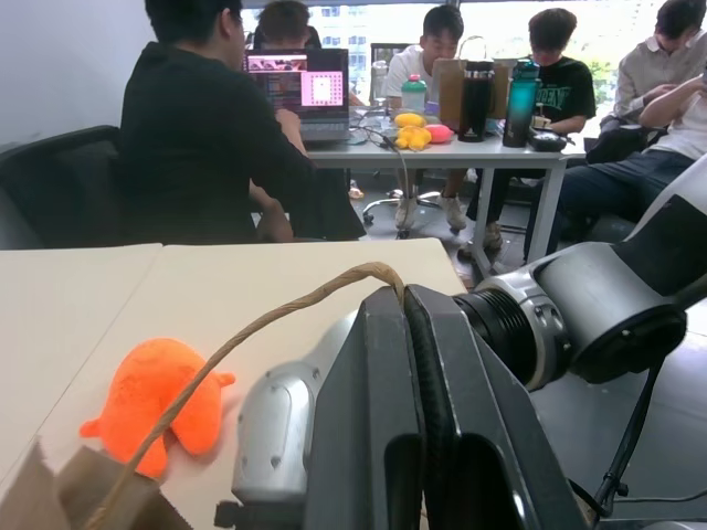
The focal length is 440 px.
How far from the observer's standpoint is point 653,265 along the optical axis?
226 mm

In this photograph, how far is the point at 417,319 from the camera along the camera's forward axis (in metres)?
0.082

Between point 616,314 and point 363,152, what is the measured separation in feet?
3.210

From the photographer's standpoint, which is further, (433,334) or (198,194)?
(198,194)

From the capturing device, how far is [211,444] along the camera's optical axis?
1.092ft

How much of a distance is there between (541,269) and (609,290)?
37mm

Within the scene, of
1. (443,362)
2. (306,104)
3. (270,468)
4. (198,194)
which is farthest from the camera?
(306,104)

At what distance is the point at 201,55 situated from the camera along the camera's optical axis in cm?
88.0

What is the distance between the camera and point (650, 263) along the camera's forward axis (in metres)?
0.227

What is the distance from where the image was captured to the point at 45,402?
0.394 metres

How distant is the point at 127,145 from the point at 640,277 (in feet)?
3.136

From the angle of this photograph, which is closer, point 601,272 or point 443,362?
point 443,362

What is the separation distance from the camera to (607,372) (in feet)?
0.751

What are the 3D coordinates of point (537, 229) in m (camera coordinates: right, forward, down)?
(0.488, 1.140, -0.102)

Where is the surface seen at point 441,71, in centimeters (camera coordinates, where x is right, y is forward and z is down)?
(25.2, 121.6, -55.3)

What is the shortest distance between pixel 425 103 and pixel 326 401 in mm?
1434

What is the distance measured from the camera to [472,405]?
62mm

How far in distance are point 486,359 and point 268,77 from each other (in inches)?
55.11

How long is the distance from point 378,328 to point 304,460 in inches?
5.99

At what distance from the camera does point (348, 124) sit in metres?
1.310

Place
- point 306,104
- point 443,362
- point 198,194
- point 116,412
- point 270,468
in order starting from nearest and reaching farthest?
point 443,362 → point 270,468 → point 116,412 → point 198,194 → point 306,104

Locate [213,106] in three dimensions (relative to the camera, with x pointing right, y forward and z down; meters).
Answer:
(-0.271, 0.855, -0.319)

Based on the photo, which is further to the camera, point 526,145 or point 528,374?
point 526,145
